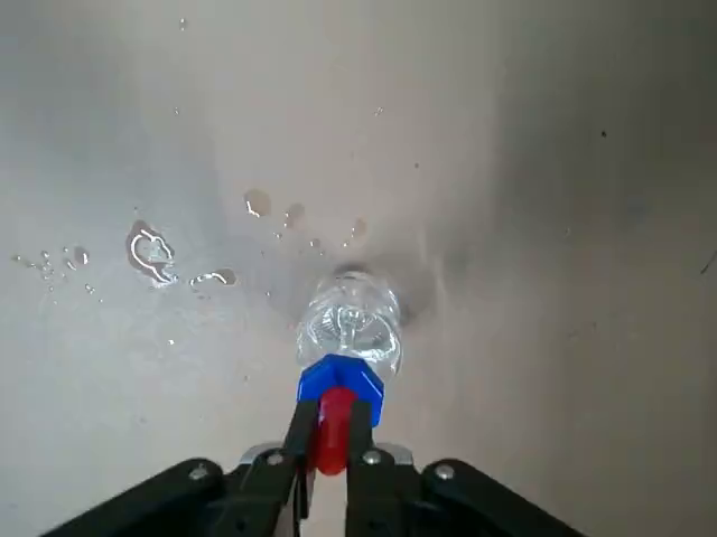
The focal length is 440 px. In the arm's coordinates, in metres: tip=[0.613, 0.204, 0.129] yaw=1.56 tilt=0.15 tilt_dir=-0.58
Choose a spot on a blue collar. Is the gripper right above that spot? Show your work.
Blue collar: at (338, 384)
Going straight down, the gripper lands at: (336, 422)
Gap right in the picture ~ -0.001 m
Gap up in the picture ~ 0.007 m
Picture right, in the arm's axes = (cos(yaw), sin(yaw)) = (cos(1.56), sin(1.56)) = (0.011, 1.000)
Picture up, in the arm's axes = (-sin(yaw), cos(yaw)) = (-1.000, 0.011)
Move = gap right * picture right + gap up * picture up = -0.001 * (0.011, 1.000) + 0.007 * (-1.000, 0.011) = (-0.007, -0.001) m
Goal = tip + move = (0.613, 0.204) + (-0.007, -0.001) = (0.606, 0.203) m
Length of the move = sqrt((-0.007)**2 + (-0.001)**2) = 0.007 m
Lined up (within 0.02 m)? 0.007 < 0.02, so yes
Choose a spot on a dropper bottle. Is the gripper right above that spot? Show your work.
Dropper bottle: at (350, 324)
Going straight down, the gripper lands at: (336, 422)
Gap right in the picture ~ -0.001 m
Gap up in the picture ~ 0.012 m
Picture right, in the arm's axes = (cos(yaw), sin(yaw)) = (cos(1.56), sin(1.56)) = (0.011, 1.000)
Picture up, in the arm's axes = (-sin(yaw), cos(yaw)) = (-1.000, 0.011)
Move = gap right * picture right + gap up * picture up = -0.001 * (0.011, 1.000) + 0.012 * (-1.000, 0.011) = (-0.012, -0.001) m
Goal = tip + move = (0.613, 0.204) + (-0.012, -0.001) = (0.601, 0.203) m
Length of the move = sqrt((-0.012)**2 + (-0.001)**2) = 0.012 m
Lined up (within 0.02 m)? 0.012 < 0.02, so yes
